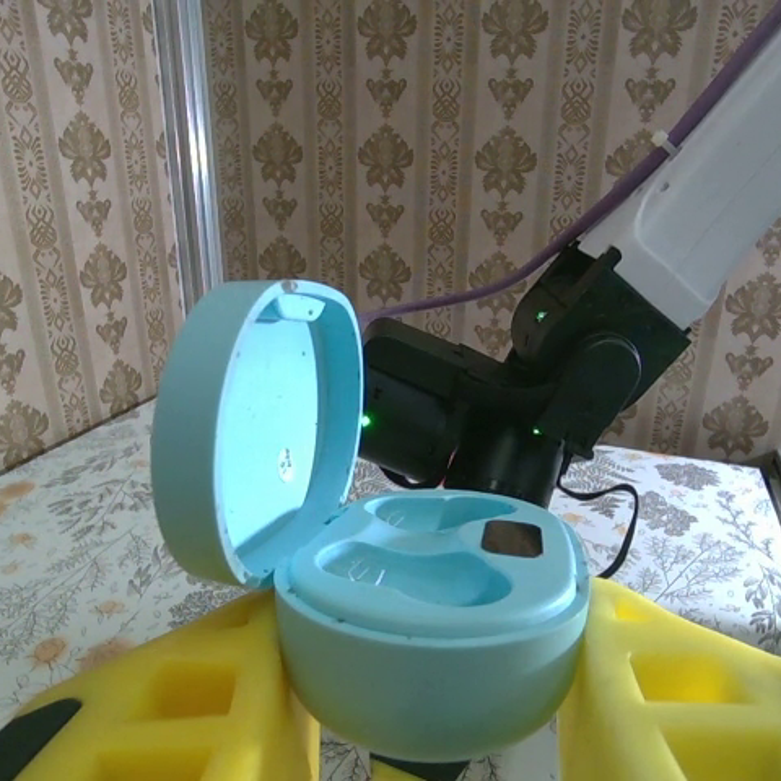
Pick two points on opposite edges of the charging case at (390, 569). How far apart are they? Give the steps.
Real size ≈ 6.2 cm
Opposite edges: (172, 347), (541, 724)
Apparent size = √((541 - 172)² + (724 - 347)²) = 528 px
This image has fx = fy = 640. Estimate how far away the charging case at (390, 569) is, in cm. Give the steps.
Distance = focal length × real size / apparent size = 640 × 6.2 / 528 = 7.5 cm
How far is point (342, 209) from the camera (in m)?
0.771
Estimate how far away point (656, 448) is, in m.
0.743
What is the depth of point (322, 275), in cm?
81.2
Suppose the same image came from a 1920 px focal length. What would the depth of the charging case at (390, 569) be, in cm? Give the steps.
Distance = focal length × real size / apparent size = 1920 × 6.2 / 528 = 22.5 cm
